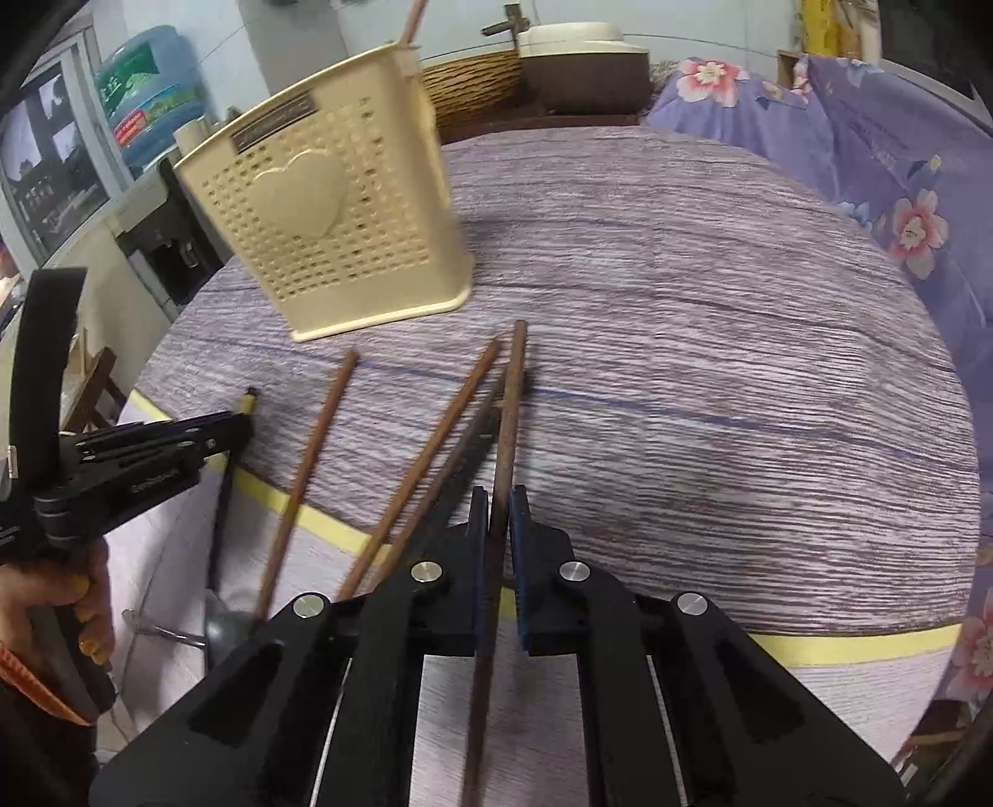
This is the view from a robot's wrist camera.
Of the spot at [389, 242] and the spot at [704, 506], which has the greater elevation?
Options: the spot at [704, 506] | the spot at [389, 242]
the spot at [389, 242]
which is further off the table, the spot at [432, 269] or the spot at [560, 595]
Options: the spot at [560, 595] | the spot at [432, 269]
the spot at [560, 595]
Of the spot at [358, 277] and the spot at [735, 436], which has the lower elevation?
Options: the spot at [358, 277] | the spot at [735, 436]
the spot at [735, 436]
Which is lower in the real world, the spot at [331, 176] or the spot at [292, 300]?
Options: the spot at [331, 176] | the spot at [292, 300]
the spot at [292, 300]
